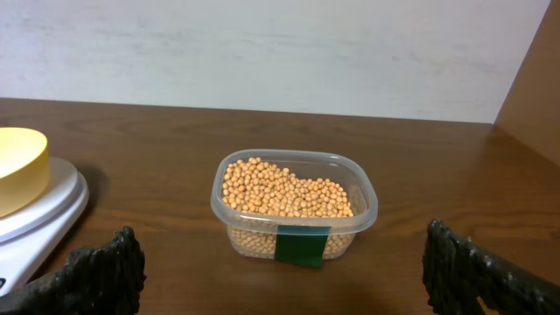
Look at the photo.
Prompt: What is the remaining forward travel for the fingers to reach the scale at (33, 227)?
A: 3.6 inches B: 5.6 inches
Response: B

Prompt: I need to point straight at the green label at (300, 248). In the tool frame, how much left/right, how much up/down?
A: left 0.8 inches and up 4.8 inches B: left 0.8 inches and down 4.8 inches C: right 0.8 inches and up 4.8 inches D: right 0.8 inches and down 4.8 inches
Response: D

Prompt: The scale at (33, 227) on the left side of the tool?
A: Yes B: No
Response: A

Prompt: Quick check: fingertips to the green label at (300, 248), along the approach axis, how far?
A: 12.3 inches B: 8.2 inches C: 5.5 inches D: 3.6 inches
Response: C

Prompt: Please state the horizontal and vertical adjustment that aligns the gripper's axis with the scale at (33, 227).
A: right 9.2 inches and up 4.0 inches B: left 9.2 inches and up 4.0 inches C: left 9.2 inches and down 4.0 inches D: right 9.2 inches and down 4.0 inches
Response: C

